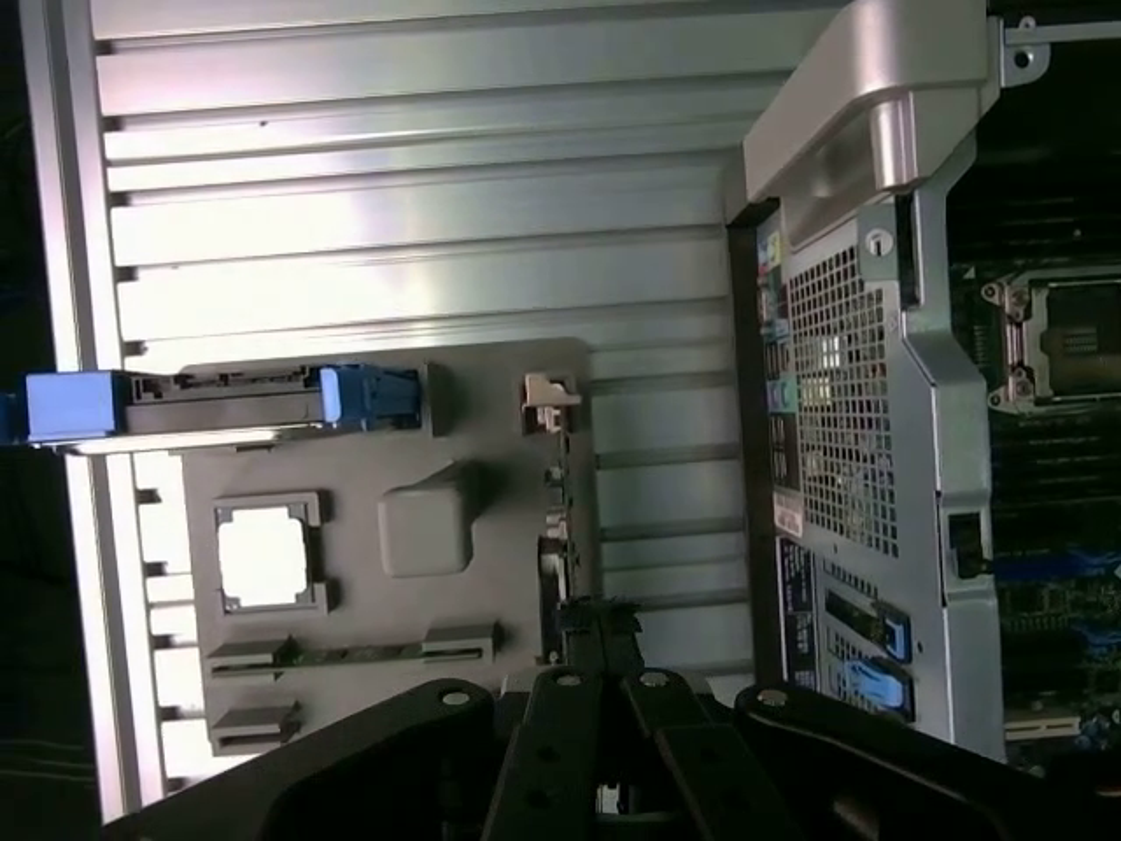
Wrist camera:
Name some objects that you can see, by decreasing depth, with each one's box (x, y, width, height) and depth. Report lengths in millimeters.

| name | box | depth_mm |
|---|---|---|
| beige connector | [1005, 708, 76, 35] | 352 |
| white square chip | [217, 506, 93, 104] | 352 |
| blue and black bracket | [844, 657, 72, 65] | 243 |
| blue and black bracket | [825, 590, 88, 74] | 242 |
| silver computer case | [736, 0, 269, 757] | 227 |
| blue and black bracket | [5, 364, 419, 85] | 209 |

